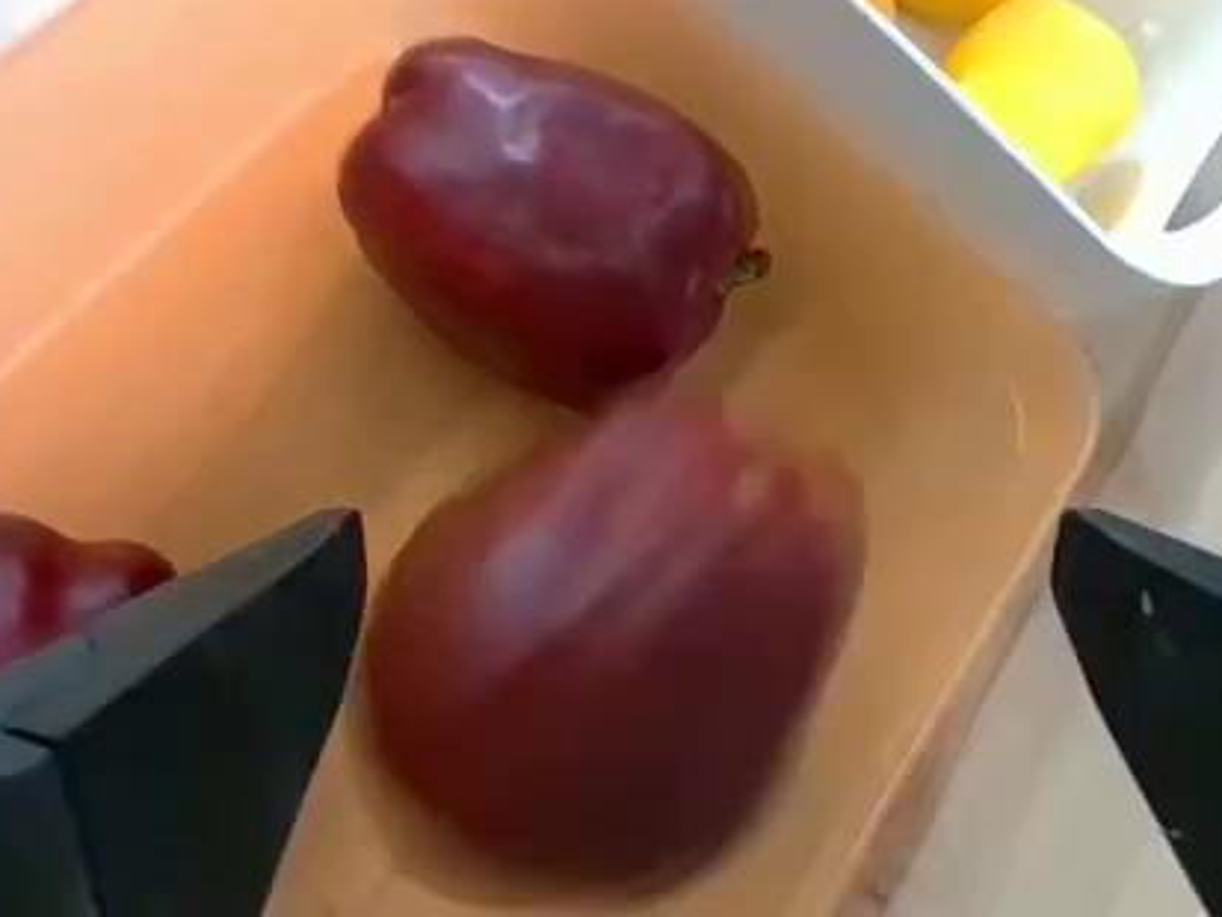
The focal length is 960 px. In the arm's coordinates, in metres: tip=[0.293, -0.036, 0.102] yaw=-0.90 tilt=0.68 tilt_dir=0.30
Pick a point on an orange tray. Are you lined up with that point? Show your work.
Orange tray: at (66, 326)
Where the gripper would land if lowered vertically: (655, 579)
Error right in the picture ≈ -0.103 m
Error up in the picture ≈ 0.058 m
Picture right, in the arm's axes = (cos(yaw), sin(yaw)) = (cos(-0.90), sin(-0.90)) = (0.622, -0.783)
Picture up, in the arm's axes = (-sin(yaw), cos(yaw)) = (0.783, 0.622)
Move = error right × picture right + error up × picture up = -0.103 × (0.622, -0.783) + 0.058 × (0.783, 0.622) = (-0.019, 0.117) m
Goal = tip + move = (0.293, -0.036) + (-0.019, 0.117) = (0.274, 0.081) m
Length of the move = √((-0.019)² + 0.117²) = 0.119 m
Lined up (within 0.02 m)? 0.119 ≥ 0.02, so no
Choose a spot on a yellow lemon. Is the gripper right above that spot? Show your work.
Yellow lemon: at (1045, 69)
Where the gripper would land if lowered vertically: (655, 579)
Error right in the picture ≈ 0.109 m
Error up in the picture ≈ 0.125 m
Picture right, in the arm's axes = (cos(yaw), sin(yaw)) = (cos(-0.90), sin(-0.90)) = (0.622, -0.783)
Picture up, in the arm's axes = (-sin(yaw), cos(yaw)) = (0.783, 0.622)
Move = error right × picture right + error up × picture up = 0.109 × (0.622, -0.783) + 0.125 × (0.783, 0.622) = (0.166, -0.008) m
Goal = tip + move = (0.293, -0.036) + (0.166, -0.008) = (0.459, -0.044) m
Length of the move = √(0.166² + (-0.008)²) = 0.166 m
Lined up (within 0.02 m)? 0.166 ≥ 0.02, so no
